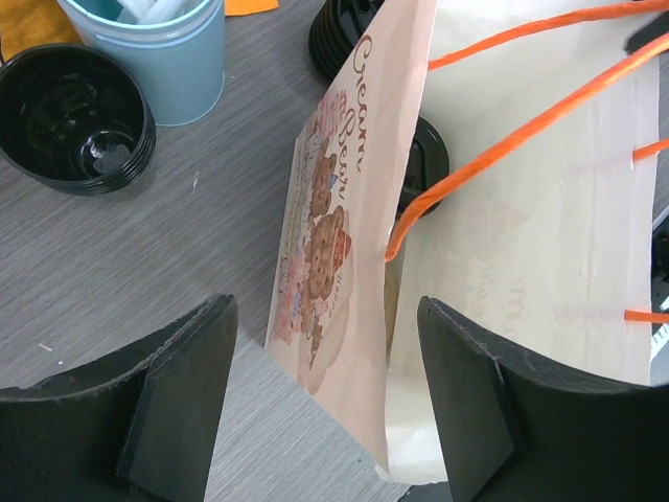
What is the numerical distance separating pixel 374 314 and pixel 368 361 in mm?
17

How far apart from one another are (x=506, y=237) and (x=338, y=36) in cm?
22.8

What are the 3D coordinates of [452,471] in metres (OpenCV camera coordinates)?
(0.031, 0.059, 0.109)

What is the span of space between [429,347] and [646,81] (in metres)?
0.178

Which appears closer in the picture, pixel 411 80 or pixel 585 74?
pixel 411 80

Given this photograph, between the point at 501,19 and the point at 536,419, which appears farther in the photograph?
the point at 501,19

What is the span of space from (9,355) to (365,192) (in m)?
0.342

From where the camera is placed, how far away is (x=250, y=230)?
395 millimetres

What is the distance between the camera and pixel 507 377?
0.077 meters

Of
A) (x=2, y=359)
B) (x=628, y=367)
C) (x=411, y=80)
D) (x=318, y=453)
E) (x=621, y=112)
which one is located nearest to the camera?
(x=411, y=80)

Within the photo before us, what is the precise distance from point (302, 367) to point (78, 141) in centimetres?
25.7

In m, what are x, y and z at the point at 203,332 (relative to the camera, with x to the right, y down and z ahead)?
(-0.036, 0.021, 0.110)

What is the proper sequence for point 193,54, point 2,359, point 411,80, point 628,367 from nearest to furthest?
point 411,80
point 628,367
point 193,54
point 2,359

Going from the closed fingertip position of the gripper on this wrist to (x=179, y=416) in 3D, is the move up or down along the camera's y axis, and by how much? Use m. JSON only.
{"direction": "down", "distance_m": 0.019}

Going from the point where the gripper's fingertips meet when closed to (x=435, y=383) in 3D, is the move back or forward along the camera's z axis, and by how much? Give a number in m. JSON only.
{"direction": "back", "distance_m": 0.023}

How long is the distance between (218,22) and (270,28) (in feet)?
0.508

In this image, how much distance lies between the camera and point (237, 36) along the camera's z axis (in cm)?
40.4

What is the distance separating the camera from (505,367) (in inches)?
3.21

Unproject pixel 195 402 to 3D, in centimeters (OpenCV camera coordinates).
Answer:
(-3.6, 3.8, 10.5)

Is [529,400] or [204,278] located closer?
[529,400]

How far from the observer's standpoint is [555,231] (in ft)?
0.753

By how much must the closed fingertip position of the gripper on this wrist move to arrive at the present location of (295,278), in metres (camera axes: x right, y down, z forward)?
(-0.024, -0.001, 0.135)

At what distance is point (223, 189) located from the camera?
39.1cm

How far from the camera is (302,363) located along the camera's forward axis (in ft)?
0.749

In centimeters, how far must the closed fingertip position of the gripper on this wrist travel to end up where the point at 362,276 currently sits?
2.2

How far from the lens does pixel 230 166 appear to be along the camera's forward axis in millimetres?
394

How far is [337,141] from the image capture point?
22.4cm
